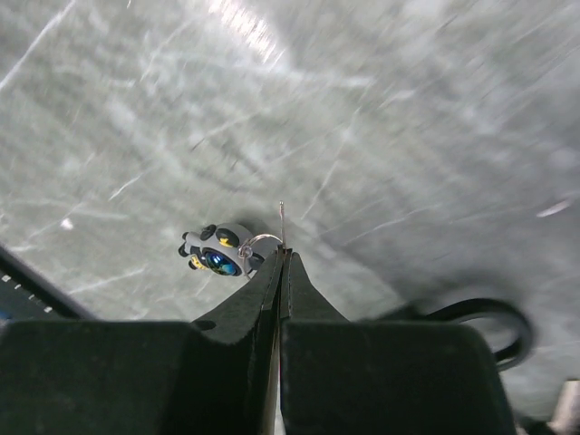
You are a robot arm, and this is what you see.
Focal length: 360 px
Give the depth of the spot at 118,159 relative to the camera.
18.7 cm.

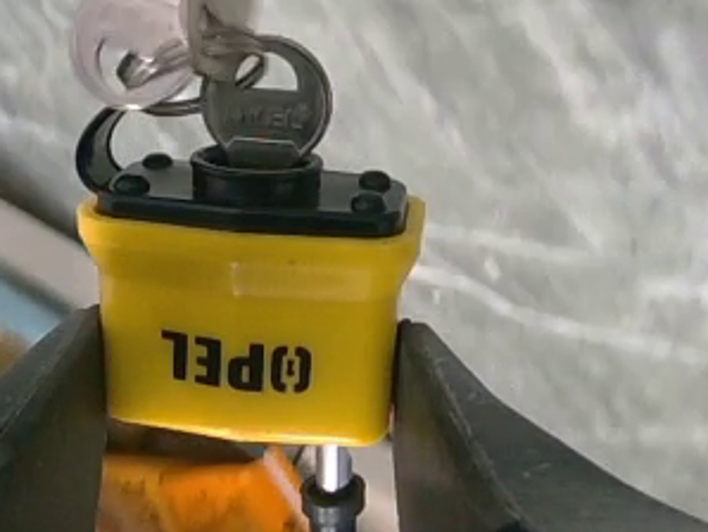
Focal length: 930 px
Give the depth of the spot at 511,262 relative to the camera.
27.4 cm.

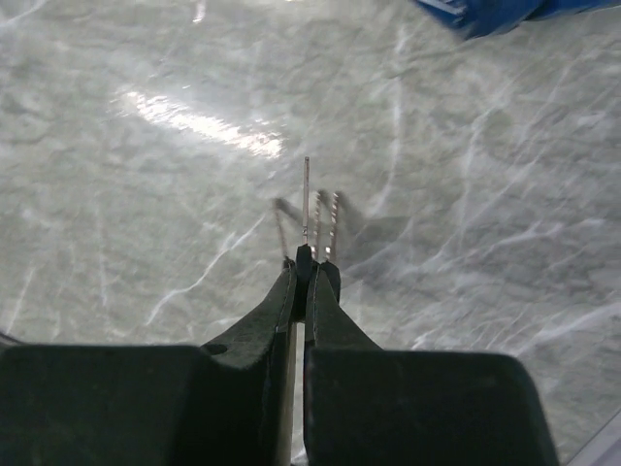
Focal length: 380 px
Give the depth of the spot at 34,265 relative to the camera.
27.1 cm.

